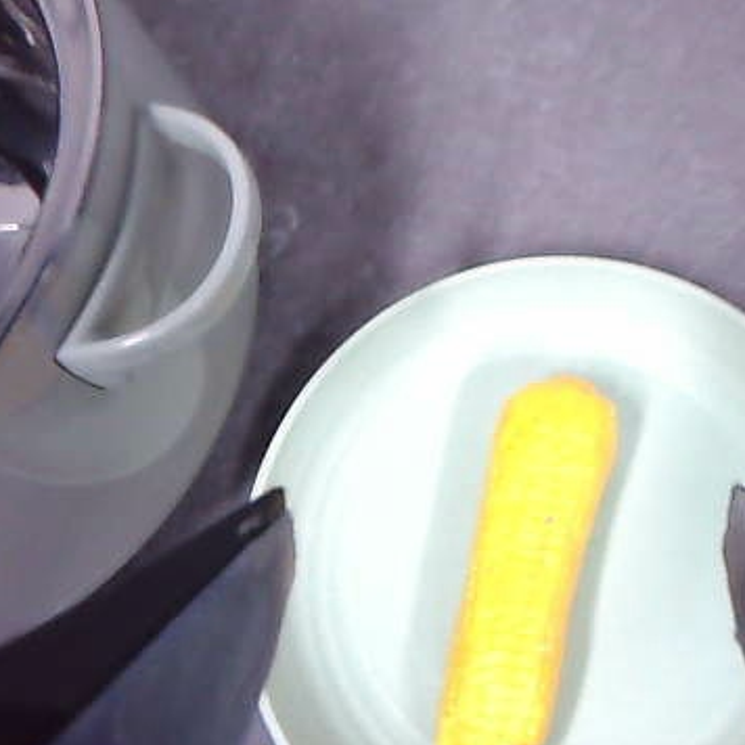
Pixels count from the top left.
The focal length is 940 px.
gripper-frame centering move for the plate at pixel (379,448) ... 46 mm left; 87 mm down.
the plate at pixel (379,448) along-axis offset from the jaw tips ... 180 mm.
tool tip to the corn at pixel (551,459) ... 160 mm.
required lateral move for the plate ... Left.
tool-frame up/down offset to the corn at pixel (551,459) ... 71 mm down.
